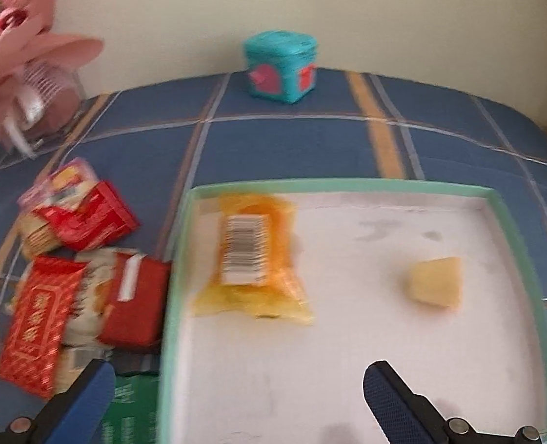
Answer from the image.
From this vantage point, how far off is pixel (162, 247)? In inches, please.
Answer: The depth is 9.5 in.
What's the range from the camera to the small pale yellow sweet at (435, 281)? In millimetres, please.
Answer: Estimated at 184 mm.
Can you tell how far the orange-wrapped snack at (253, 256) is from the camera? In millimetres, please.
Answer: It's 174 mm away.
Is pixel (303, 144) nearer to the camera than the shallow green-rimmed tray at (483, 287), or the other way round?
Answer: The shallow green-rimmed tray at (483, 287).
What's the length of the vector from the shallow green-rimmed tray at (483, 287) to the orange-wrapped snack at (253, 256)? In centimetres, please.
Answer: My estimate is 19.8 cm.
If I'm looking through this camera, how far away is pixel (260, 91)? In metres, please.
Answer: Close to 0.381 m.
